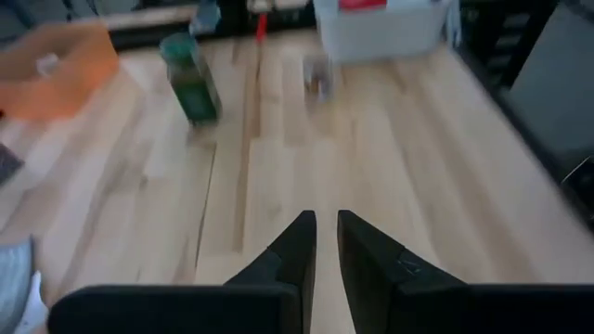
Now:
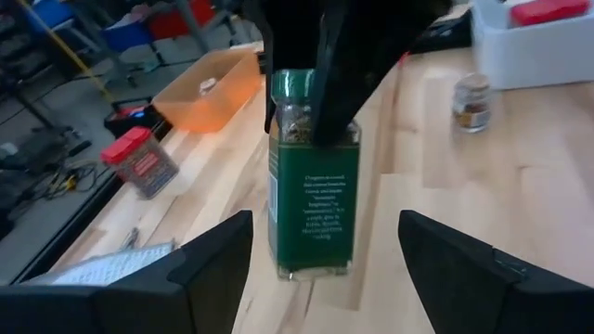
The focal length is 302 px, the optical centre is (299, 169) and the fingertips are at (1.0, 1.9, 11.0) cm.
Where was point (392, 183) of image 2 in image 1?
[260, 146]
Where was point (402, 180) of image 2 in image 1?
[268, 143]
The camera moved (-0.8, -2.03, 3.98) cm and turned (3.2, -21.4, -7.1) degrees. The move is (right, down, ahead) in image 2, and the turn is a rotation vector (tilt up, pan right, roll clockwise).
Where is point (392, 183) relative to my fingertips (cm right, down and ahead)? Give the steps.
Same point in image 1: (260, 146)
Lens distortion: small
Without the rotation = (260, 146) rotated by (-3.2, 21.4, 7.1) degrees = (376, 165)
Shift in y = 165 − 183 = -18 px
Pixels from centre = 165 − 169 = -4 px
Depth = (focal length × move down − pixels from centre × move ahead) / shift = (302 × (-2.03) − (-4) × 3.98) / (-18) = (-613.06 − (-15.92)) / (-18) = -597.14 / (-18) = 33.2 cm
Right of the camera = (x − centre x) × depth / focal length = (392 − 299) × 33.2 / 302 = 10.2 cm
Down from the camera = (y − centre y) × depth / focal length = (183 − 169) × 33.2 / 302 = 1.5 cm
Offset = (right, down, depth) − fingertips = (10.2, 1.5, 33.2) − (1.0, 1.9, 11.0) = (9.2, -0.4, 22.2) cm
If I closed now, would that point be between the fingertips? no
